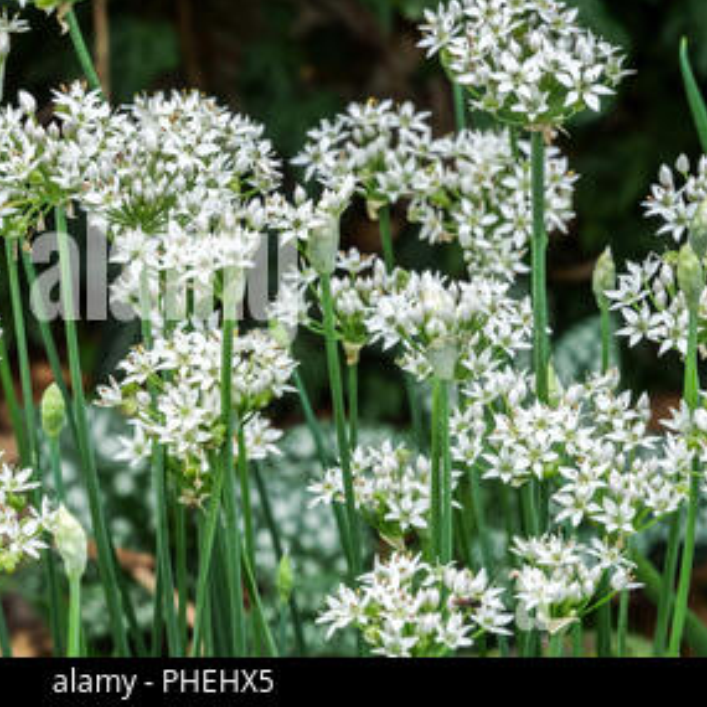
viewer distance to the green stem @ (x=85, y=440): 55.4 cm.
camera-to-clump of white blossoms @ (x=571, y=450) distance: 51.8 cm.
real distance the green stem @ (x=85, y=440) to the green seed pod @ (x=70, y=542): 6.8 cm.
